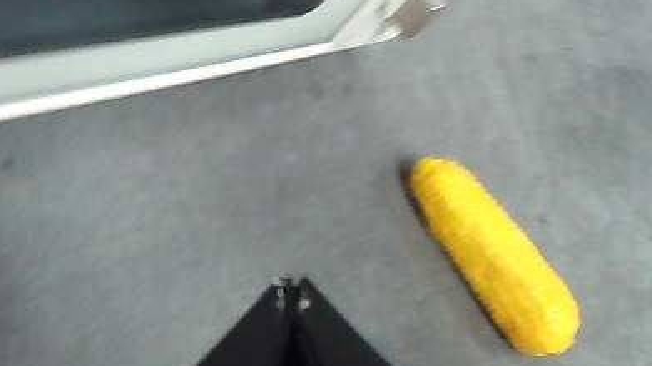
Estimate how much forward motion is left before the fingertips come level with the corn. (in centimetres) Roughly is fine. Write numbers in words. Twenty-eight centimetres.
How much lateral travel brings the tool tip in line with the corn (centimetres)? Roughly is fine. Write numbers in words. Eleven centimetres right.
